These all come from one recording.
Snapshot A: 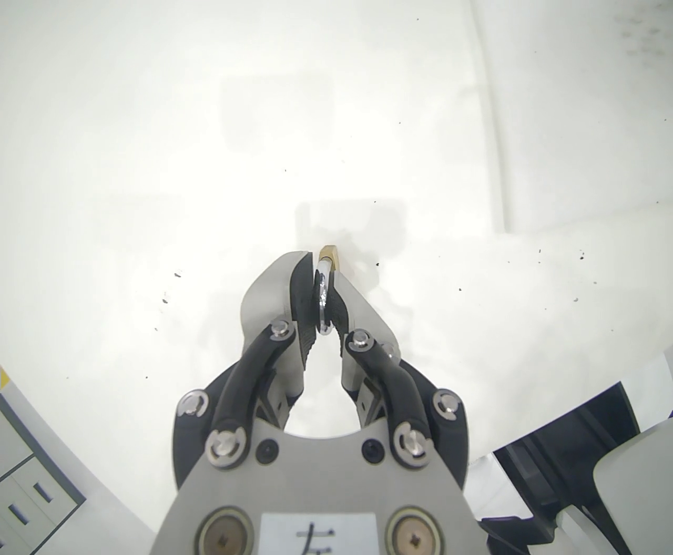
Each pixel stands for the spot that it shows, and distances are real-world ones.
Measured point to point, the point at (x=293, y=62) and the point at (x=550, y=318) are 23.8 cm apart.
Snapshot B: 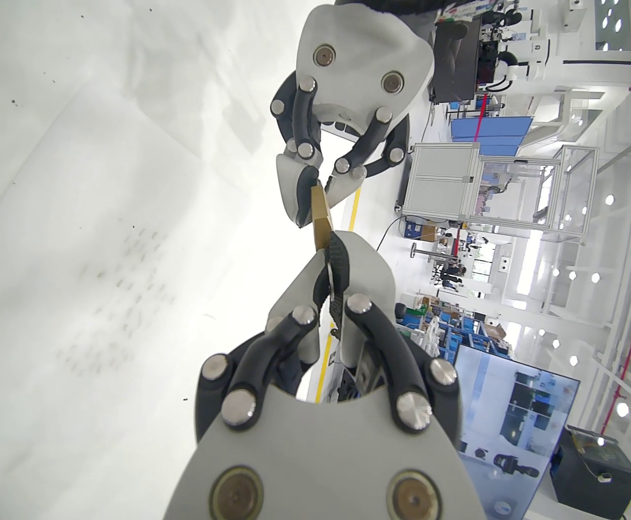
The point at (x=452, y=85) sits 320.1 cm from the camera.
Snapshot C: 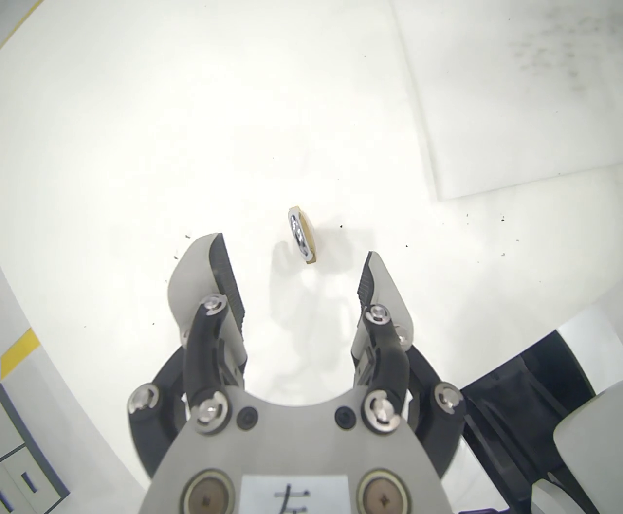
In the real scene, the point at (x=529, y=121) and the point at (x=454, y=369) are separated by 22.6 cm, point to point.
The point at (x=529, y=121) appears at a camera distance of 18.1 cm.
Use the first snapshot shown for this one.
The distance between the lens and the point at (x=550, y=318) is 16.9 cm.
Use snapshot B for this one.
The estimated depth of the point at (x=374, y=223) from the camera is 259.8 cm.
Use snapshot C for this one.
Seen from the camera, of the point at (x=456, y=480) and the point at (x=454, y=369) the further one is the point at (x=456, y=480).
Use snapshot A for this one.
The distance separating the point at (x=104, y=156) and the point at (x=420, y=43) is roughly 21.5 cm.
